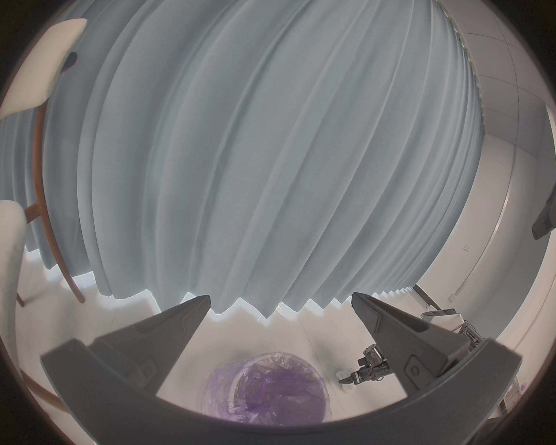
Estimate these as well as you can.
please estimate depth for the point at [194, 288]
508 mm
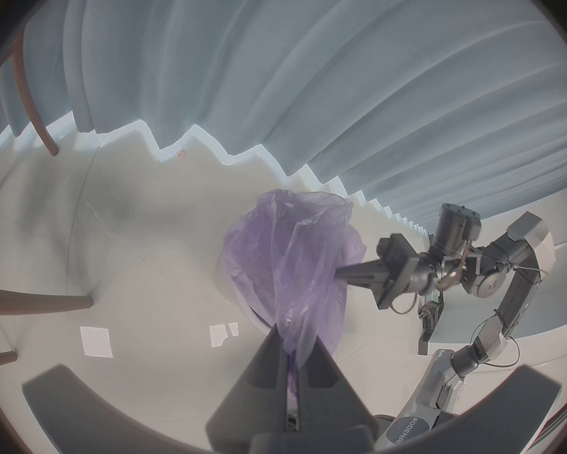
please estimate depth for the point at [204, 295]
365 mm
